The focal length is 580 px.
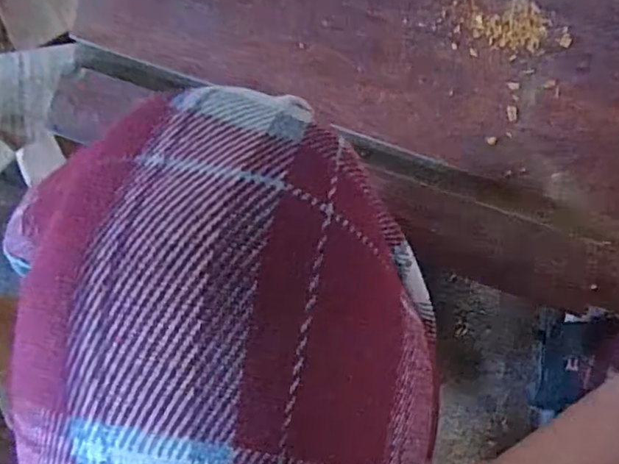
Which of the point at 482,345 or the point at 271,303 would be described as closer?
the point at 271,303

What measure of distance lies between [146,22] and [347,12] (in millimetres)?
149

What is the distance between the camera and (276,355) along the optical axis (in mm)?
134

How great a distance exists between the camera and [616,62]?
398 millimetres

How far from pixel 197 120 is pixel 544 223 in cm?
31.5

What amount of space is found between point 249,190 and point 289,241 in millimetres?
15

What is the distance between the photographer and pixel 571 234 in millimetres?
400

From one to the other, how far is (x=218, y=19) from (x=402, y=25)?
13.6cm

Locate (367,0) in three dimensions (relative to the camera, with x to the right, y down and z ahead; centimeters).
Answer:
(4.4, -16.6, 43.4)

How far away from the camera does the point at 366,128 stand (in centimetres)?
42.4

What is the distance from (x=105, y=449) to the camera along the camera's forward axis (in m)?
0.142

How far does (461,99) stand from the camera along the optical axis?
416mm

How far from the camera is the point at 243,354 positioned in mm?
133

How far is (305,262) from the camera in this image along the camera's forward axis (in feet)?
0.452

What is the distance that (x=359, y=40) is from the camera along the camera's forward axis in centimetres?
43.4

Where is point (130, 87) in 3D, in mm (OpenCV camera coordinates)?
(-138, -112, 490)

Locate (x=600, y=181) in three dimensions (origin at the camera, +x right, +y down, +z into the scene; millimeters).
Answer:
(207, -35, 397)

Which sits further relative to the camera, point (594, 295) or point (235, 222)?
point (594, 295)

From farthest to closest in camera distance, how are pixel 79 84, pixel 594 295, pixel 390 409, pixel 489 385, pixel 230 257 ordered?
pixel 489 385
pixel 79 84
pixel 594 295
pixel 390 409
pixel 230 257

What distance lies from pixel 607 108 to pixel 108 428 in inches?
15.17

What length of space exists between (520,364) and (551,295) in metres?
0.198

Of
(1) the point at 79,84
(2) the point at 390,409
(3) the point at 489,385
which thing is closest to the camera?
(2) the point at 390,409

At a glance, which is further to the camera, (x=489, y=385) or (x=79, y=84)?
(x=489, y=385)
